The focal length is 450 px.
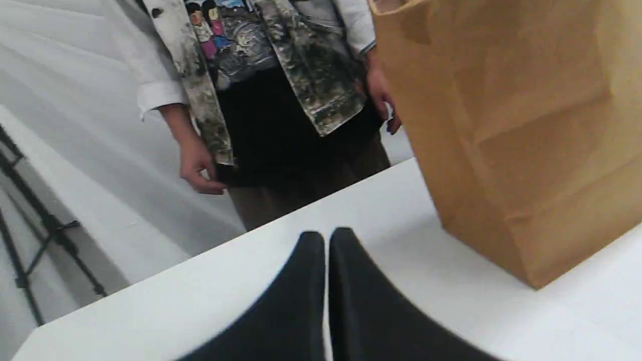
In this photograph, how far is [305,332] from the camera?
6.9 centimetres

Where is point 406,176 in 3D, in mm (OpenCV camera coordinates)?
(134, 33, 672)

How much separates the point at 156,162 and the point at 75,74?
0.302 metres

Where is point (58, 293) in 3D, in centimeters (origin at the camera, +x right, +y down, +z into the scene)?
(-73.2, 39.6, 129.9)

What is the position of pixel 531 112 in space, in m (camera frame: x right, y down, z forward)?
(0.163, -0.031, 0.343)

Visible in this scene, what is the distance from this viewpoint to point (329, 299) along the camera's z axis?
0.106m

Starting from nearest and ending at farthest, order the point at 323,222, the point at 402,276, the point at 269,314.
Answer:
the point at 269,314 → the point at 402,276 → the point at 323,222

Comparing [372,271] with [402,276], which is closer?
[372,271]

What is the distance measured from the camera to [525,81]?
1.092 ft

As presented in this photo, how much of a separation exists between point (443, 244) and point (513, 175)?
156 millimetres

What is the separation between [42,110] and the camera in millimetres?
1191

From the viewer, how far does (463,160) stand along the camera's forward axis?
36.8cm

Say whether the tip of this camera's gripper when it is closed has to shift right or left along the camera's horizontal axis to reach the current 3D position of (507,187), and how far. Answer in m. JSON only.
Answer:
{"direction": "right", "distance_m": 0.150}

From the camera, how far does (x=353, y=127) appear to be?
97.7 centimetres

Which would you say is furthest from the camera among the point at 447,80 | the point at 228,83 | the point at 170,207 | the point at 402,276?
the point at 170,207

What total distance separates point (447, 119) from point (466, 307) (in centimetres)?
16.9

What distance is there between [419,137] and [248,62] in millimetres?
563

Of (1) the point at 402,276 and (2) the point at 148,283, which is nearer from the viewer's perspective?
(1) the point at 402,276

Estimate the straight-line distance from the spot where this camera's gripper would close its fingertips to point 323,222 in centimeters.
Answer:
52.6

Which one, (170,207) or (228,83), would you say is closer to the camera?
(228,83)

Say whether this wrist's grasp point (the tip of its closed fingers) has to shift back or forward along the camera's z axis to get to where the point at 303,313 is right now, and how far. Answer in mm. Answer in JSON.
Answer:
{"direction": "back", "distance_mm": 45}

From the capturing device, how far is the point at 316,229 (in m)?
0.633

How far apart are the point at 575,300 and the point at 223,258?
1.500 feet

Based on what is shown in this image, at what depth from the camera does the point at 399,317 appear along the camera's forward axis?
75mm

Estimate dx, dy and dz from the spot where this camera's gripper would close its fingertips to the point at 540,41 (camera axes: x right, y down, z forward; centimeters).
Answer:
(15.8, -11.0, 20.3)

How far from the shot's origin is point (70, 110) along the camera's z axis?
1.203 m

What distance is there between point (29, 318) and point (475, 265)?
4.427ft
